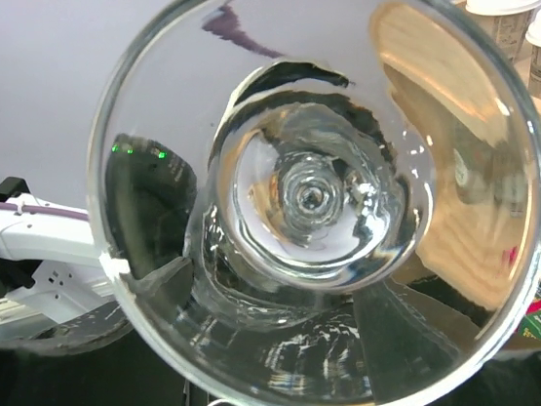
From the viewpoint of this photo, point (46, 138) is 0.70 metres away.
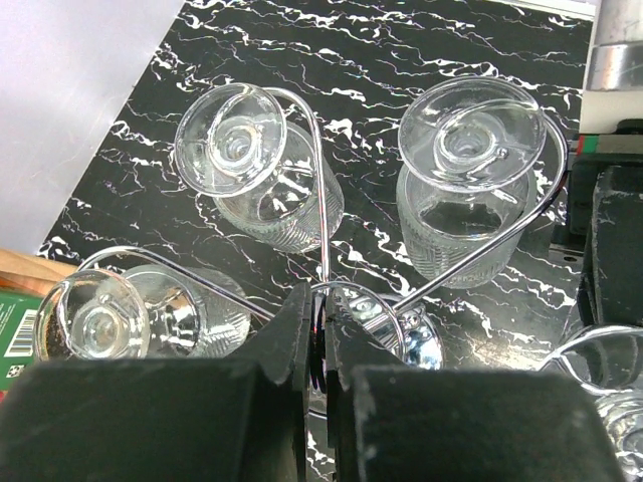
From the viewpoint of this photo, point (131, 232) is 0.57 metres away.
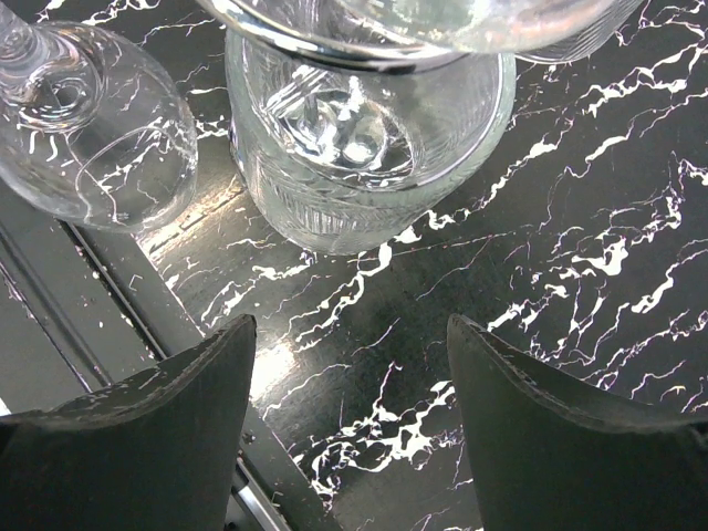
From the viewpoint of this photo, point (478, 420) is 0.12 metres away.
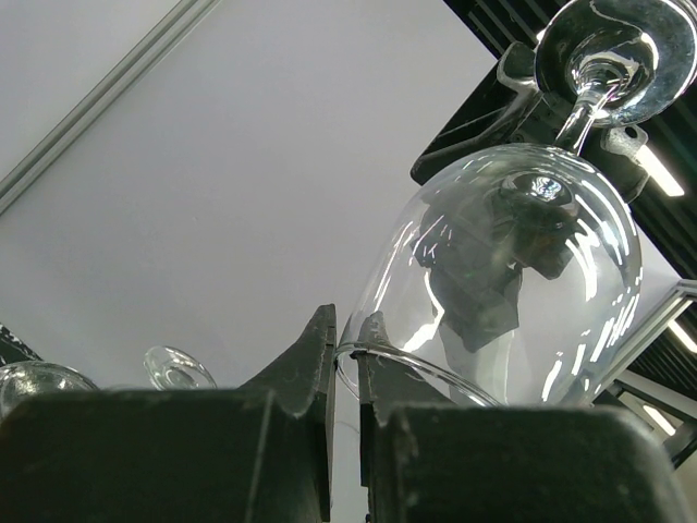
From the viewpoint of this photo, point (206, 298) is 0.79 metres away.
